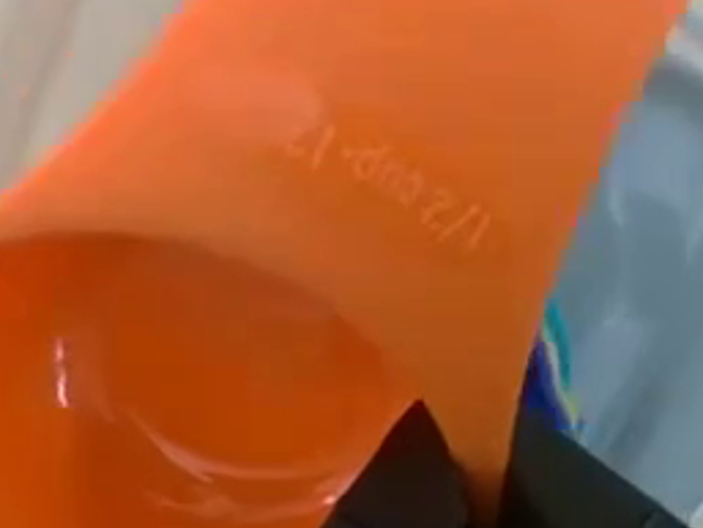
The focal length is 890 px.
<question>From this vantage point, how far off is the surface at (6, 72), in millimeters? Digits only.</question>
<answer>315</answer>
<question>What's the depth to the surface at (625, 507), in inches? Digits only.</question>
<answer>2.9</answer>
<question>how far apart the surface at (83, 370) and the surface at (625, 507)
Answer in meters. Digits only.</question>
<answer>0.085</answer>
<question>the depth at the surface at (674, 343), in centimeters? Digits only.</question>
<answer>28.3</answer>
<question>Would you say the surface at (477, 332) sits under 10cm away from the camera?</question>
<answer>Yes.</answer>
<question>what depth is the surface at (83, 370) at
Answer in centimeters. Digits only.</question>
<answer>13.1</answer>
